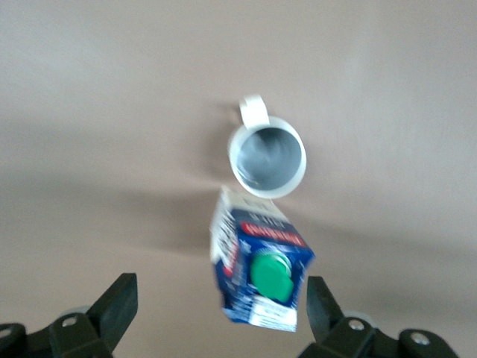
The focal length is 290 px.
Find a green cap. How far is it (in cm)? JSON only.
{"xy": [270, 272], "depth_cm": 21.4}
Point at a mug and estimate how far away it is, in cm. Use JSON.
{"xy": [267, 156], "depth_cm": 41.3}
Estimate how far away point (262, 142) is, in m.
0.408
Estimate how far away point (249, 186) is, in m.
0.347
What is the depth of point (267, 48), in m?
0.386
